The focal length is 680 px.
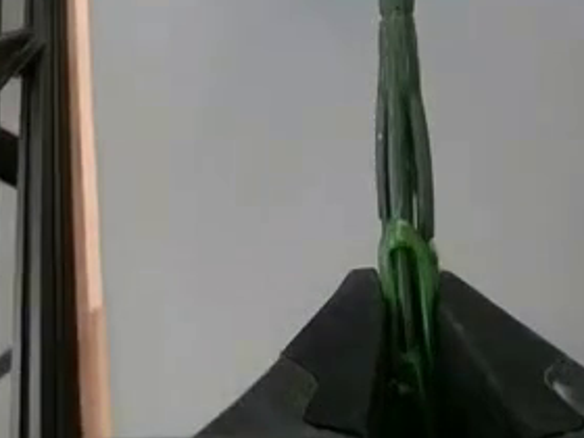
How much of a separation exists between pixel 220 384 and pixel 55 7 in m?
0.324

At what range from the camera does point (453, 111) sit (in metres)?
0.242

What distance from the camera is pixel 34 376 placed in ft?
1.022

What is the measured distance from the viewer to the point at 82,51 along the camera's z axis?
43.7cm

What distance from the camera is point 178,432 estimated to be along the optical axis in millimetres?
265

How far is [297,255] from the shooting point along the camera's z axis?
26.2cm

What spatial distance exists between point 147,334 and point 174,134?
0.103m

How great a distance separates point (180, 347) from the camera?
282 mm

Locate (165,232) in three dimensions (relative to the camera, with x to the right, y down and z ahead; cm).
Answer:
(-5.7, 0.6, 31.6)

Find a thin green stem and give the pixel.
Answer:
(397, 78)

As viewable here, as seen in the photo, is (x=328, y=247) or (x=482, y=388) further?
(x=328, y=247)

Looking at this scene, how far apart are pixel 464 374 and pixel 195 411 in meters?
0.203

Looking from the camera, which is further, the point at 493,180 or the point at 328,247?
the point at 328,247

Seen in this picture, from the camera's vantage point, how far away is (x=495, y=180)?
22.1cm

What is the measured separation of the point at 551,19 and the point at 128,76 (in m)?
0.246

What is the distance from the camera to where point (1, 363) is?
1.971 meters

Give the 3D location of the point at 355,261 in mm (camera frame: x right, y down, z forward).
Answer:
(23, 15, 244)

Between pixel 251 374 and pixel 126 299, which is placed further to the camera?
pixel 126 299
